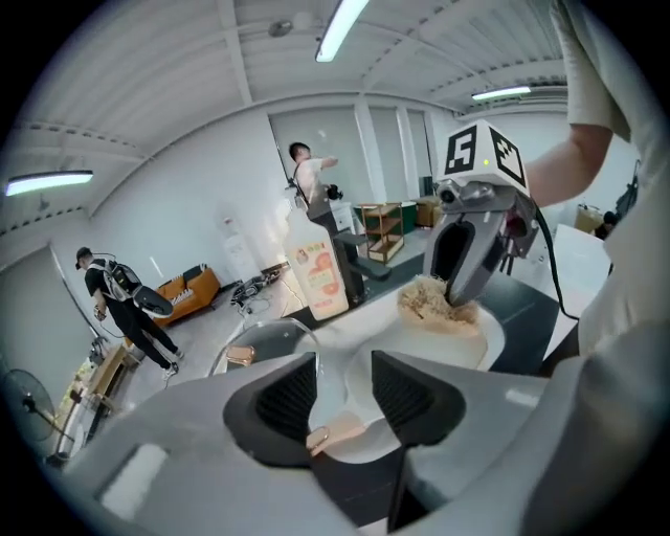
Would you say the spot at (211, 260) or the spot at (365, 272) is farther from the camera?
the spot at (211, 260)
The spot at (377, 141) and the spot at (299, 264): which one is nearer to the camera?
the spot at (299, 264)
Please report the distance between the lens and the spot at (229, 239).
2.01 m
Estimate depth: the spot at (393, 137).
2.44 m
depth of the spot at (344, 283)
0.42 m
Calculate the distance from the spot at (393, 137) to the spot at (299, 264).
3.54 m
What's the spatial distance between the spot at (365, 272) and the spot at (377, 141)?
3.25 m
